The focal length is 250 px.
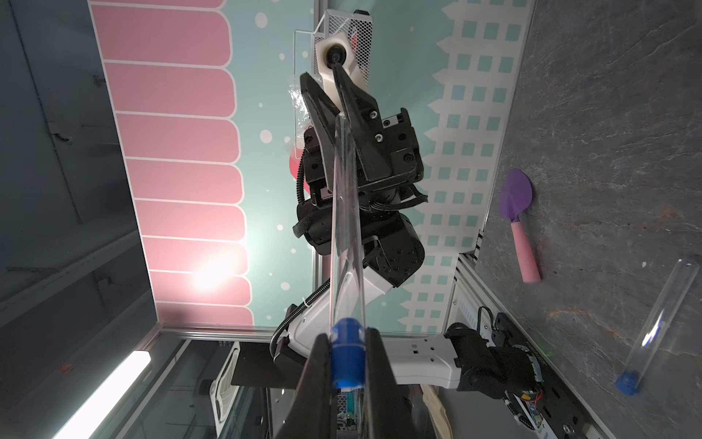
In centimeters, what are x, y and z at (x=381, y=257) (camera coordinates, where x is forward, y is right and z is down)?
(30.1, 4.5, 5.1)

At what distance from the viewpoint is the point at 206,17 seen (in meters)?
0.54

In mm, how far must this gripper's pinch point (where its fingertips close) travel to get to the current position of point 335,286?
24

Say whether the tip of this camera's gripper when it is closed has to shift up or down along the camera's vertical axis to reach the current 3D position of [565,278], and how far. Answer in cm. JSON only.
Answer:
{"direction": "down", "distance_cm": 4.4}

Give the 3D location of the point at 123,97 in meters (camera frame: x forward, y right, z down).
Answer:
(0.593, -0.538, -0.259)

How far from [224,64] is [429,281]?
2.522 ft

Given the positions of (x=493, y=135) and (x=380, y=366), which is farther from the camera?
(x=493, y=135)

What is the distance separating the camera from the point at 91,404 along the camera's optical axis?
0.55 meters

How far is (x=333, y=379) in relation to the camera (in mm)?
75

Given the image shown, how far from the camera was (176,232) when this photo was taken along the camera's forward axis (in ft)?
2.31

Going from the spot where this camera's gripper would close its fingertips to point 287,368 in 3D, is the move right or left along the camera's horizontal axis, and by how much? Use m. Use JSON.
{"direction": "left", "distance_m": 0.082}

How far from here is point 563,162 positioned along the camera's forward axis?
0.39 meters

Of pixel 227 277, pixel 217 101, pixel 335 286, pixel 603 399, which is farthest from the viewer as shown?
pixel 227 277

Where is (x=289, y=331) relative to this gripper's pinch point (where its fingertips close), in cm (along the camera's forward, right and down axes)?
(27.2, -8.4, 11.4)

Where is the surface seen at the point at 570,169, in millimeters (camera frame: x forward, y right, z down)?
(378, 348, -62)

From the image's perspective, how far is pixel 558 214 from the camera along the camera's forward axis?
396 millimetres

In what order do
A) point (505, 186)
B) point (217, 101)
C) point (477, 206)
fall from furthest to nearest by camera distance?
1. point (477, 206)
2. point (217, 101)
3. point (505, 186)

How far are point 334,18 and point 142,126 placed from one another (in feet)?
1.75

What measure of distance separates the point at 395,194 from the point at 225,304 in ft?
2.41

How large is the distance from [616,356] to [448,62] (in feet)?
1.86

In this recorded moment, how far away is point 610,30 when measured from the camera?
328mm

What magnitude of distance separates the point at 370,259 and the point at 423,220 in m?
0.43

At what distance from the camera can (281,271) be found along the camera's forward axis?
29.18 inches

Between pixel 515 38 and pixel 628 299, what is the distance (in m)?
0.53

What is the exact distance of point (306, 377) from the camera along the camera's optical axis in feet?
0.23

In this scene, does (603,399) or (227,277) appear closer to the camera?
(603,399)

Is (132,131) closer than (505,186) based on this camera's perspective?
No
